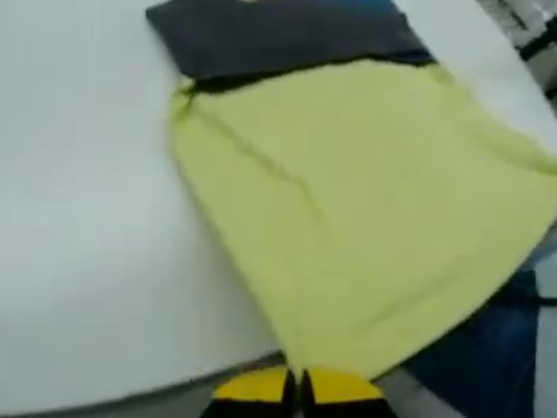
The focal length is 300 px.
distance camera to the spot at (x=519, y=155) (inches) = 9.5
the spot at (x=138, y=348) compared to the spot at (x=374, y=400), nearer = spot at (x=374, y=400)
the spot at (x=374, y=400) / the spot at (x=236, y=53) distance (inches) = 10.7
